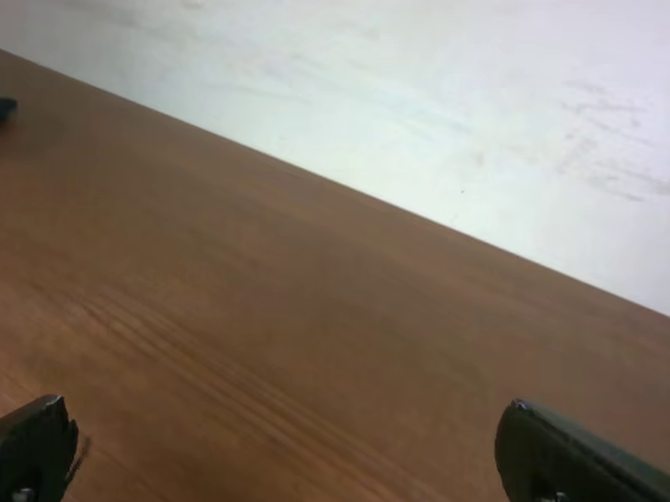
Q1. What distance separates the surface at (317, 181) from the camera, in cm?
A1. 65

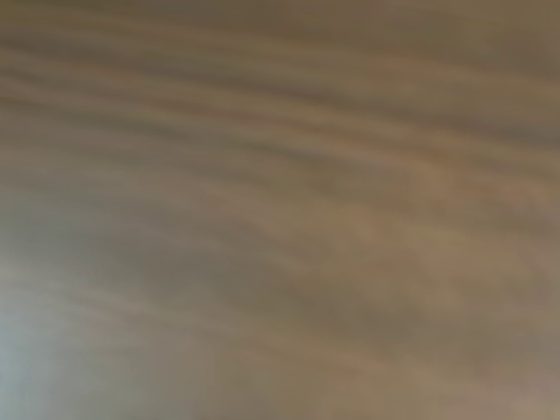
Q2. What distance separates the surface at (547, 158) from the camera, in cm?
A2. 28

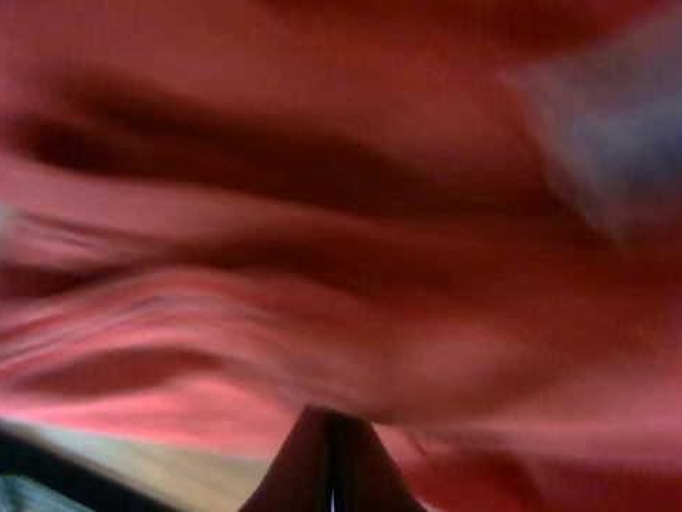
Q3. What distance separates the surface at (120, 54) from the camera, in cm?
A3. 11

